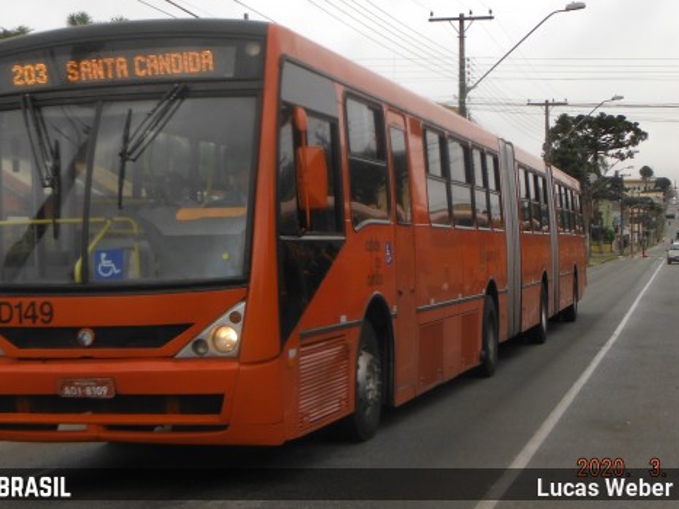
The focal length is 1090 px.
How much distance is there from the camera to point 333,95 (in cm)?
834

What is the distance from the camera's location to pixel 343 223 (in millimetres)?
8198

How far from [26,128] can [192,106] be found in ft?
3.77

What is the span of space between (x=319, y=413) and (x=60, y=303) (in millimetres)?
1961

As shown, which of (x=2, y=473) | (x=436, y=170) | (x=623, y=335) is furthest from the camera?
(x=623, y=335)

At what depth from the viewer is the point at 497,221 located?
14400 mm

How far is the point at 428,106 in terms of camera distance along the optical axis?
11.4 m

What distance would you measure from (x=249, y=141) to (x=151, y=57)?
88 centimetres

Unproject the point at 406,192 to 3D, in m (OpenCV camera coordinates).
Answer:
(0.61, -0.57, 10.02)

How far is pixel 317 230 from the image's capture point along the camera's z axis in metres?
7.64

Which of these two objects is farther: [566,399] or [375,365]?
[566,399]

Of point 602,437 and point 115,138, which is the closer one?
point 115,138

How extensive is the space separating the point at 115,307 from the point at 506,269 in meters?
8.92

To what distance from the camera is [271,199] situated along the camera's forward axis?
6.87 m

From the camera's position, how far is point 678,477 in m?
7.78

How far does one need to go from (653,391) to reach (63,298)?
25.1ft

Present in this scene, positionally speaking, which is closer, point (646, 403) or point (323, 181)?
point (323, 181)

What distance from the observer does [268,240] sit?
6789 millimetres

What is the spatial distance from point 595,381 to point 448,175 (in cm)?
327

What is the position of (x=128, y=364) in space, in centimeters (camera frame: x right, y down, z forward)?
(-130, 68, 670)

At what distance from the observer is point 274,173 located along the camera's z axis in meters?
6.94

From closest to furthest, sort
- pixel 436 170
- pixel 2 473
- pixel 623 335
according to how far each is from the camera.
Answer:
pixel 2 473
pixel 436 170
pixel 623 335

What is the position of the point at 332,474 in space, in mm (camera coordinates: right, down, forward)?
(-52, 1561, 7729)
